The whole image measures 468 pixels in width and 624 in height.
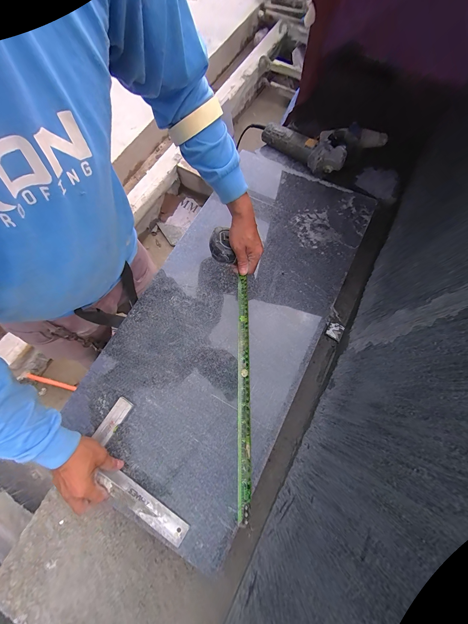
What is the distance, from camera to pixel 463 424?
0.622 feet

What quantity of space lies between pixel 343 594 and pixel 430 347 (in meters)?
0.265

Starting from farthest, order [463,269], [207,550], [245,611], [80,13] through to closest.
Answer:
1. [207,550]
2. [245,611]
3. [463,269]
4. [80,13]

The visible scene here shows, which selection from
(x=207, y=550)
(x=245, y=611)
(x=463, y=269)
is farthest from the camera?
(x=207, y=550)

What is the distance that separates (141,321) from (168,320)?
0.066 m

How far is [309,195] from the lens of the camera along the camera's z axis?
650mm

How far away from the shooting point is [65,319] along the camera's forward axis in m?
0.490

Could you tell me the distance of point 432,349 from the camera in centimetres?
26.5

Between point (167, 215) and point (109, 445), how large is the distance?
1468mm

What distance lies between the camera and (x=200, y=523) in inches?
16.94

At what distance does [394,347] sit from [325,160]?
24.22 inches

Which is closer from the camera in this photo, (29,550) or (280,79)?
(29,550)

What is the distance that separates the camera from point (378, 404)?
30.6 centimetres

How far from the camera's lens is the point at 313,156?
671 millimetres

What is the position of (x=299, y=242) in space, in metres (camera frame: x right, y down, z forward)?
(0.175, -0.185, 0.611)

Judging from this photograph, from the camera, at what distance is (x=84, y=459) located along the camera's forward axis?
0.388 meters

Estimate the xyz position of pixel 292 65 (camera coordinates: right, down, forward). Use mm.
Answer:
(457, -1946, 1807)

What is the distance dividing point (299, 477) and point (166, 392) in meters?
0.305

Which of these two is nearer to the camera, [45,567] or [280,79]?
[45,567]

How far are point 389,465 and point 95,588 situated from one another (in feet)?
1.944

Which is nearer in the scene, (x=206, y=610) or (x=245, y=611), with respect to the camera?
(x=245, y=611)

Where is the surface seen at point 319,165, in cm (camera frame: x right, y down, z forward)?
(25.3, -43.4, 68.0)

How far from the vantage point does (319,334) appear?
0.534 metres
